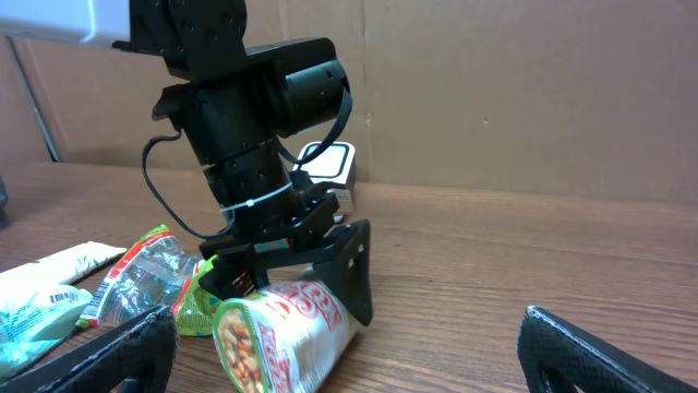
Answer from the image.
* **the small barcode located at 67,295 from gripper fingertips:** 38.1 centimetres.
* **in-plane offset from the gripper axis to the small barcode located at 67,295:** 27.8 centimetres left, 16.4 centimetres down.
